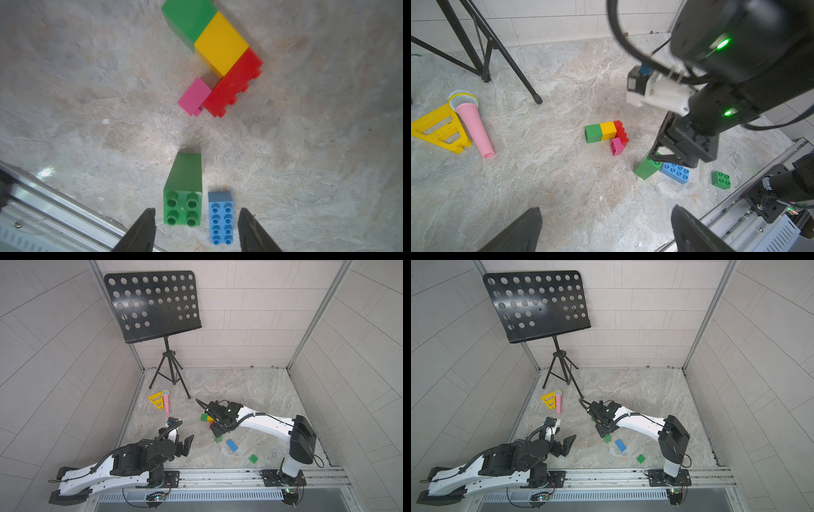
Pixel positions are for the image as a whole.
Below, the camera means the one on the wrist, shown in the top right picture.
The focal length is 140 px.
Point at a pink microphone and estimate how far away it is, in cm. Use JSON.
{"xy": [474, 126], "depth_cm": 30.9}
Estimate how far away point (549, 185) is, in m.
0.293
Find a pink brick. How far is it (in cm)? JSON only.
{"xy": [616, 146], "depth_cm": 33.3}
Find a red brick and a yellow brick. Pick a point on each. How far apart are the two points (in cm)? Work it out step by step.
Red brick: pixel (620, 131), depth ≈ 35.6 cm
Yellow brick: pixel (608, 131), depth ≈ 35.0 cm
Offset across the image ≈ 3.1 cm
Depth offset = 35.6 − 35.0 = 0.6 cm
Straight-line distance = √(offset across the image² + depth offset²) = √(3.1² + 0.6²) = 3.2 cm
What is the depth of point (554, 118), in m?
0.378
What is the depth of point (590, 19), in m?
0.582
